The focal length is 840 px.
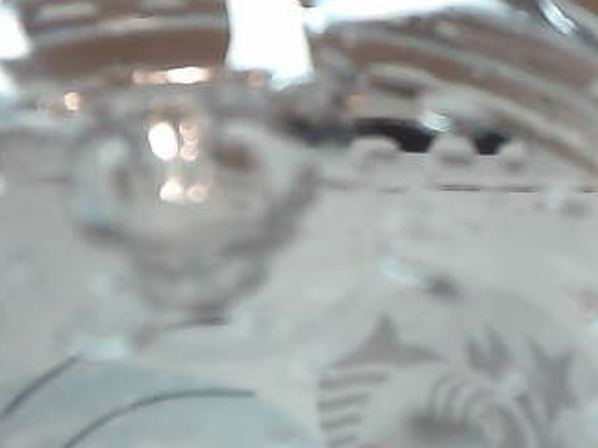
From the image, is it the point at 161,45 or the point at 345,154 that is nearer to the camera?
the point at 345,154

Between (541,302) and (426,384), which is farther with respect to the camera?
(541,302)

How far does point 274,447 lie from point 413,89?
0.450 ft

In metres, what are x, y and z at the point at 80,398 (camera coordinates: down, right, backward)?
(0.034, -0.043, -0.169)

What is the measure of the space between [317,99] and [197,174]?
5.1cm

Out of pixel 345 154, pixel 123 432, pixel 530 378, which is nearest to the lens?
pixel 123 432

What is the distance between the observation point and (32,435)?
0.16 m

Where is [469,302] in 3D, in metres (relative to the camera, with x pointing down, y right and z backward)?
(0.019, 0.041, -0.201)

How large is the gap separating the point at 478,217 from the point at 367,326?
5.4 centimetres

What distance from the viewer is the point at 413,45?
277 mm

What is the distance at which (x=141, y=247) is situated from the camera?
20.4 centimetres

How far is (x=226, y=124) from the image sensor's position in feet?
0.78

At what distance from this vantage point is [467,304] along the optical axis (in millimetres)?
200

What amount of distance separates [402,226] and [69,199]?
3.33 inches

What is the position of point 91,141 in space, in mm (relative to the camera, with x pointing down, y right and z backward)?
(-22, -55, -227)

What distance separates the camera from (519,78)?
0.27 metres

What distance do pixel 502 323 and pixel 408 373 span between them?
30 mm

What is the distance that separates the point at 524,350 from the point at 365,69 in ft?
0.37

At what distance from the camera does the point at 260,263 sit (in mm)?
204

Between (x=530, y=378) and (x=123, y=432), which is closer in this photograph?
(x=123, y=432)

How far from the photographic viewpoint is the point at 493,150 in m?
0.25

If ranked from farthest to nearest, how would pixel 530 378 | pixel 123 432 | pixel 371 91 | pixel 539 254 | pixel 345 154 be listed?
1. pixel 371 91
2. pixel 345 154
3. pixel 539 254
4. pixel 530 378
5. pixel 123 432

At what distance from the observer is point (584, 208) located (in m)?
0.23
